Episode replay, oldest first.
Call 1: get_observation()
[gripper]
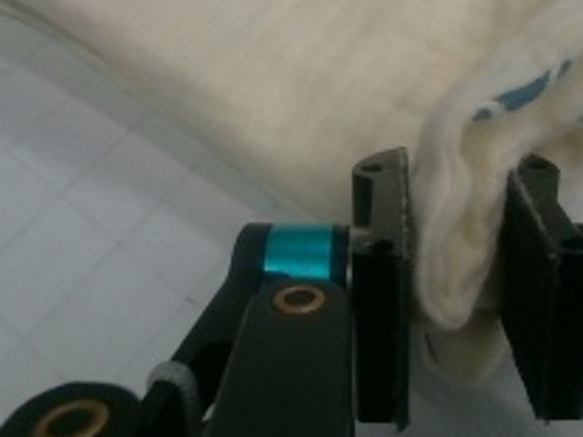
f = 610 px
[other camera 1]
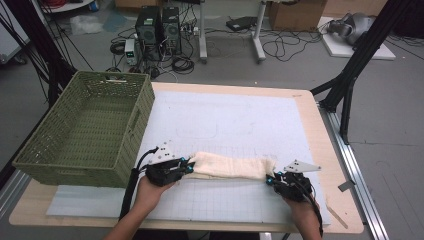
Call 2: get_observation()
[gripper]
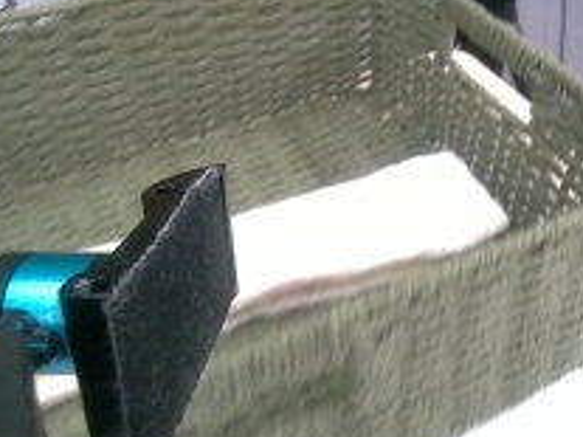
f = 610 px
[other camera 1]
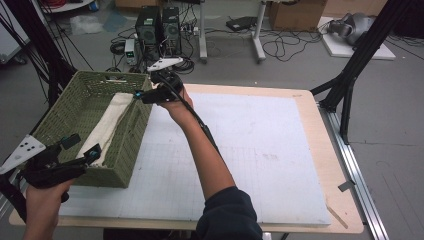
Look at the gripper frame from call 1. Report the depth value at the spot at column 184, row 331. 11.6 centimeters.
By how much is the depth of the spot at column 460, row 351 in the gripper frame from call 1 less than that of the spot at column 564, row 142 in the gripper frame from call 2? 18.8 centimeters.
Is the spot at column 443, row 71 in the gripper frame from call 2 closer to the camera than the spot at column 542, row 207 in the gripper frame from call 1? No.
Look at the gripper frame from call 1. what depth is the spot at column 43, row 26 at 15.9 centimeters.
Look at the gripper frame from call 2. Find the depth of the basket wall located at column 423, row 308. 19.9 centimeters.
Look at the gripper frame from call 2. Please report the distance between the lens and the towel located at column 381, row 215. 34.1 centimeters.
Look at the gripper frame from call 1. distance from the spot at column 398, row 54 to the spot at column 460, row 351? 5.8 centimeters.
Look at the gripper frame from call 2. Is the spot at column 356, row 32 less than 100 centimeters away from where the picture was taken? Yes.
